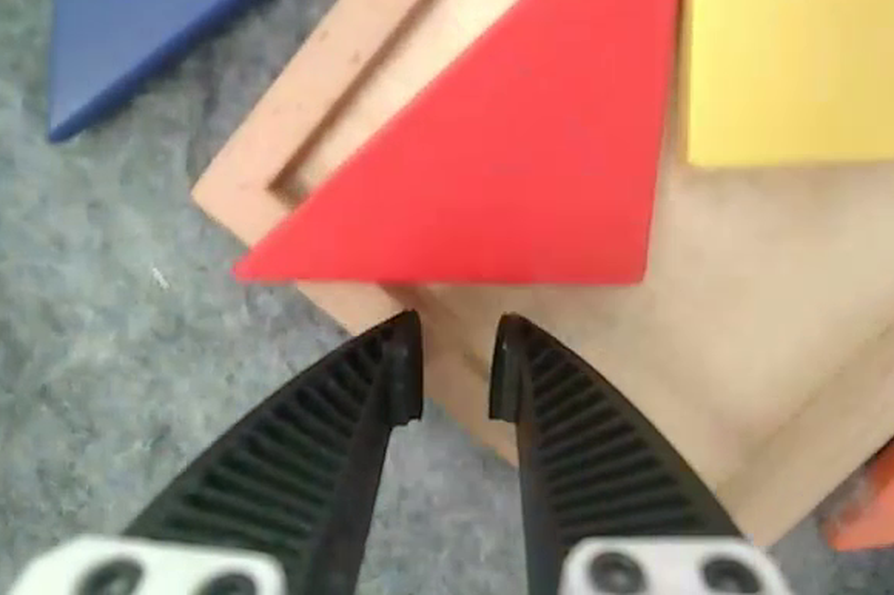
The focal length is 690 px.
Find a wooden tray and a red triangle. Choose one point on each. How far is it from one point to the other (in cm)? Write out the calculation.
Wooden tray: at (782, 339), depth ≈ 12.7 cm
Red triangle: at (514, 174), depth ≈ 11.2 cm
Offset in the image plane ≈ 5.8 cm
Depth offset = 12.7 - 11.2 = 1.5 cm
Distance = √(offset in the image plane² + depth offset²) = √(5.8² + 1.5²) = 6.0 cm
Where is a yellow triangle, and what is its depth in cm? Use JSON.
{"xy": [819, 33], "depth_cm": 11.2}
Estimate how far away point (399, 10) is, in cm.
10.9
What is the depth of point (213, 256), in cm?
12.4
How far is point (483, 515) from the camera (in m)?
0.13
